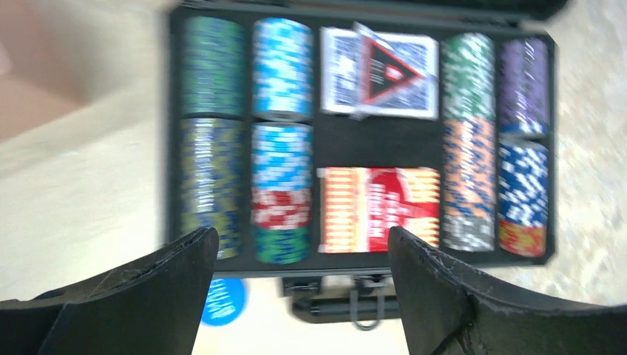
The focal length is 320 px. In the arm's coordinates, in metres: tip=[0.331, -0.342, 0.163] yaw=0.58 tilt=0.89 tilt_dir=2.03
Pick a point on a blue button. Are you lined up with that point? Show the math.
Blue button: pixel (225, 303)
Spot straight below the gripper: (289, 220)
Gap right in the picture ≈ -0.053 m
Gap up in the picture ≈ -0.079 m
Picture right, in the arm's axes = (cos(yaw), sin(yaw)) = (cos(0.58), sin(0.58)) = (0.836, 0.548)
Picture up, in the arm's axes = (-sin(yaw), cos(yaw)) = (-0.548, 0.836)
Move = gap right × picture right + gap up × picture up = -0.053 × (0.836, 0.548) + (-0.079) × (-0.548, 0.836) = (-0.001, -0.095) m
Goal = tip + move = (0.331, -0.342) + (-0.001, -0.095) = (0.330, -0.437) m
Length of the move = √((-0.001)² + (-0.095)²) = 0.095 m
Lined up (within 0.02 m)? 0.095 ≥ 0.02, so no
